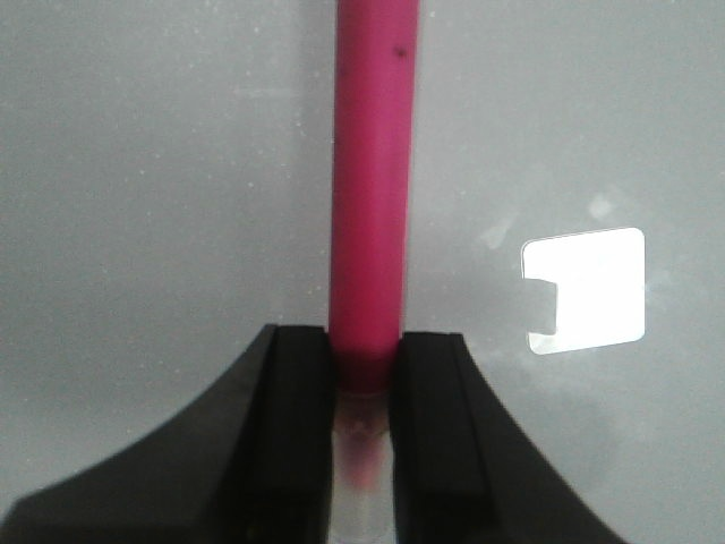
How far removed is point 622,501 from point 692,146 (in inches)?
4.44

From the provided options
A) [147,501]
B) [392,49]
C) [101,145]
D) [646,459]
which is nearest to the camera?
[147,501]

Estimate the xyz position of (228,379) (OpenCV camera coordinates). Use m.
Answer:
(-0.023, 0.022, 0.093)

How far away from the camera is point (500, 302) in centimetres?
16.4

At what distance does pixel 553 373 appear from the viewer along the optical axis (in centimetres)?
16.9

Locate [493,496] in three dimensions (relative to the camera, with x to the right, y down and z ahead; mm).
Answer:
(16, 32, 71)

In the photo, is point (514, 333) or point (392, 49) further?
point (514, 333)

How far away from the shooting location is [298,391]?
0.094m

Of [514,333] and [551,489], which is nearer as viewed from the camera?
[551,489]

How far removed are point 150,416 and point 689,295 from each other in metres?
0.165

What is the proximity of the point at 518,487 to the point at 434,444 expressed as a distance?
0.013m

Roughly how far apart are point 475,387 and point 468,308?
0.227 feet

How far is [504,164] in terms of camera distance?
0.155 metres

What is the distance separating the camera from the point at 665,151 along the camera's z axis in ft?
0.511

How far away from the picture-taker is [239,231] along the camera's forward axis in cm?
15.9

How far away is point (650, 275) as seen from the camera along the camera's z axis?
0.537ft

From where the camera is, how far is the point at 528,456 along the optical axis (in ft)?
0.260

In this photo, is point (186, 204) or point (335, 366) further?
point (186, 204)

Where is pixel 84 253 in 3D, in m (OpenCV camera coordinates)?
(-0.079, 0.002, 0.158)

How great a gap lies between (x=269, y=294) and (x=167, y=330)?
32 millimetres

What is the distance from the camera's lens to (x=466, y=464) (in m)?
0.077

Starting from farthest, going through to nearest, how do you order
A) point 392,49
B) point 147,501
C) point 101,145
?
point 101,145, point 392,49, point 147,501

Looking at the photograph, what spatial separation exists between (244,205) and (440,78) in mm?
64
